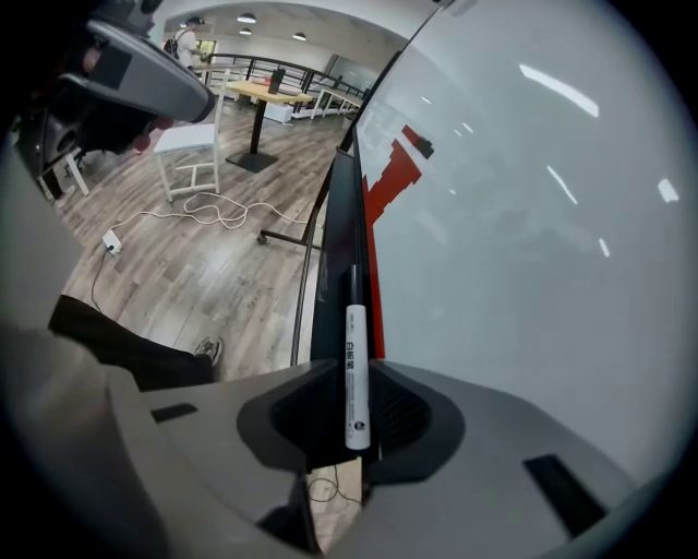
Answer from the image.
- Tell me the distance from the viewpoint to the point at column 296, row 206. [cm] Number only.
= 130.8
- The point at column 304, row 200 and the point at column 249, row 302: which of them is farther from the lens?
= point at column 304, row 200
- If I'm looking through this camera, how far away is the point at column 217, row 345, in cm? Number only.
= 66.7
